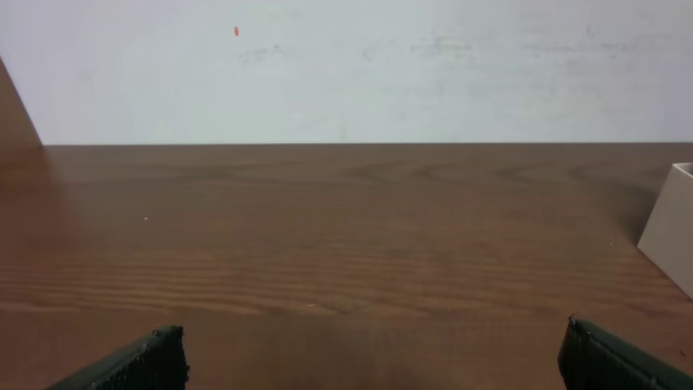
The distance from the camera to the point at (270, 186) comes out to 51.6 centimeters.
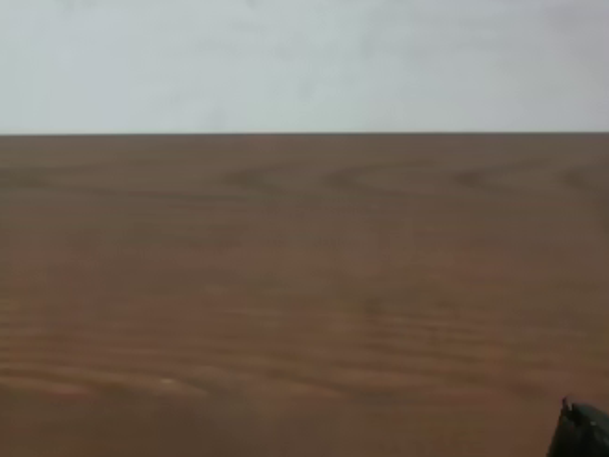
The distance from the camera to the point at (19, 175) comes out to 53.0 centimeters.
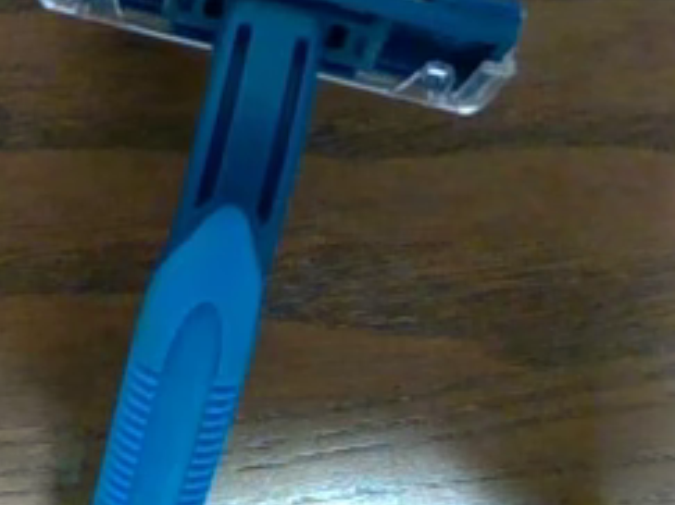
The distance from the camera to the point at (31, 226) comes out to 8.9 centimeters.
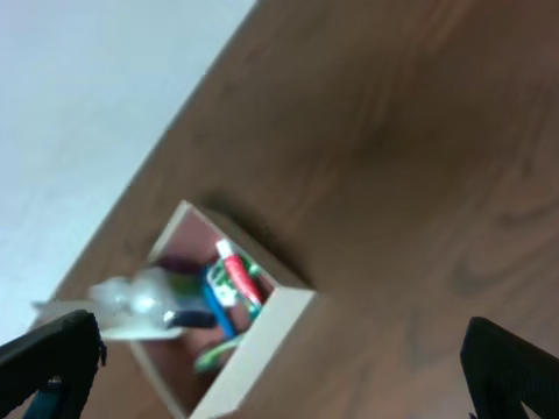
The distance from the camera to the blurred container at (250, 343) comes out to 40.6 centimeters.
